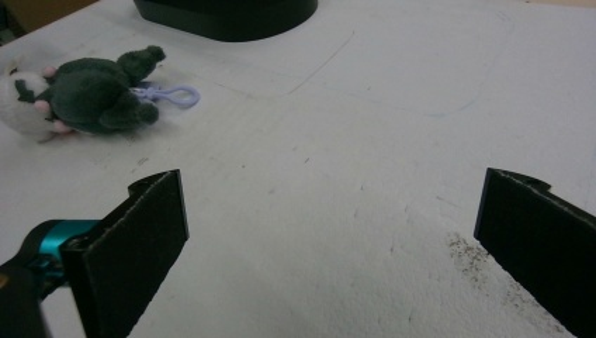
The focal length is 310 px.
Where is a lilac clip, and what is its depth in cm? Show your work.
Location: (148, 92)
Opposite edges: (137, 87), (199, 99)
Span in the image = sqrt((199 - 137)^2 + (99 - 87)^2) = 63 px
Physical span: about 5.6 cm
Distance from the camera = focal length * physical span / span in the image = 310 * 5.6 / 63 = 27.6 cm
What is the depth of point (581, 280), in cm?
6.4
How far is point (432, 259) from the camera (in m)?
0.148
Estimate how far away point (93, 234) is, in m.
0.060
